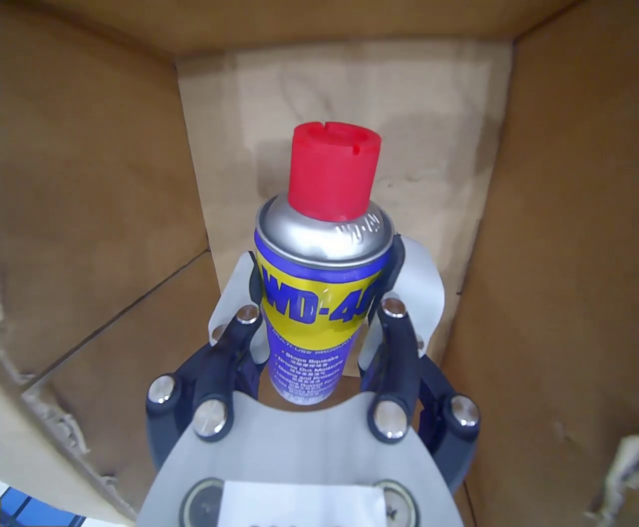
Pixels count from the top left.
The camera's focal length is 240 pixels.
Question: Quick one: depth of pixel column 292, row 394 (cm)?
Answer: 14.2 centimetres.

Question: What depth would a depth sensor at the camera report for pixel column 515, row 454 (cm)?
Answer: 12.1 centimetres.

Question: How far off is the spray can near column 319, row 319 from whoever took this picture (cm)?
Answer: 10.2 centimetres.

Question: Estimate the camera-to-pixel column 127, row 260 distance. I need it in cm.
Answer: 13.2 centimetres.

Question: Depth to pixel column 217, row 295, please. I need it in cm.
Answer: 22.9 centimetres.

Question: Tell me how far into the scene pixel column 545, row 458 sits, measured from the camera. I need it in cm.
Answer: 9.9 centimetres.

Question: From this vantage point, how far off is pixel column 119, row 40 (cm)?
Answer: 11.3 centimetres.

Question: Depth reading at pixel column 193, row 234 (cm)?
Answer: 18.9 centimetres.

